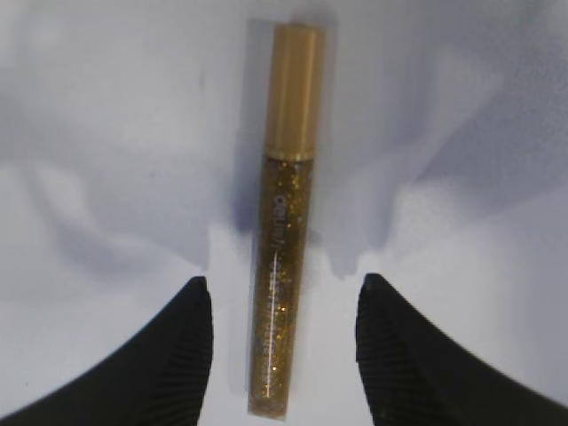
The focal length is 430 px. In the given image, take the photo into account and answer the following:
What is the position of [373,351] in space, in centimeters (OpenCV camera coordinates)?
(2.0, 3.6, 10.3)

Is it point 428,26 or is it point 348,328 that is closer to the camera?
point 428,26

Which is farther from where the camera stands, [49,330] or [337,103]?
[49,330]

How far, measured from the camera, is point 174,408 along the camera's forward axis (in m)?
0.084

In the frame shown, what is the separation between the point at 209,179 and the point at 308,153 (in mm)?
34

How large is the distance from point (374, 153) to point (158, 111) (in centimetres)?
6.3

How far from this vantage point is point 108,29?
118 mm

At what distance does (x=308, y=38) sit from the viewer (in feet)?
0.350

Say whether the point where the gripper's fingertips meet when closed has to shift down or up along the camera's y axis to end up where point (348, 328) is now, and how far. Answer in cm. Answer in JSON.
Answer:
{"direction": "down", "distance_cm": 2.0}

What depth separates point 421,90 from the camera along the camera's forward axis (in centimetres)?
11.5

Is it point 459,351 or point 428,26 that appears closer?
point 459,351

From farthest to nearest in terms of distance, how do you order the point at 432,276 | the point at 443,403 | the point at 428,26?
the point at 432,276, the point at 428,26, the point at 443,403

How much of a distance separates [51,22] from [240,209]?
2.86 inches

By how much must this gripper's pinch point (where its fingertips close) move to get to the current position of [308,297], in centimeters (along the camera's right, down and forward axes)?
(0.9, 0.9, 2.5)

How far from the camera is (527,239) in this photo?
0.423ft

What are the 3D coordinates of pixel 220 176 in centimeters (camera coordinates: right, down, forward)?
(-2.0, -0.6, 13.1)

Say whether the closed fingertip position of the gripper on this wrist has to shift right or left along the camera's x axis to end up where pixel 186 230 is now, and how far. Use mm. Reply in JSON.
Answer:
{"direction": "left", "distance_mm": 31}

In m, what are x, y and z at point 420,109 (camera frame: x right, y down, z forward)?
(0.036, -0.023, 0.117)

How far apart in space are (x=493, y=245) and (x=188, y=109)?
0.322ft

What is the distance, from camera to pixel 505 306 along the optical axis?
139 millimetres

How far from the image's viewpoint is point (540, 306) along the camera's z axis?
13.8 cm

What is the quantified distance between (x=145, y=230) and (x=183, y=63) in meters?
0.055

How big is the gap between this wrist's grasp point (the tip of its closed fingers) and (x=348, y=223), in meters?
0.029

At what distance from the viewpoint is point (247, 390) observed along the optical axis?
0.166 metres

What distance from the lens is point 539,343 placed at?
0.143 m

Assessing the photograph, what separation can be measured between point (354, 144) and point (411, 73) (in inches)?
0.93

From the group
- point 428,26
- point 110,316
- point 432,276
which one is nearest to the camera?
point 428,26
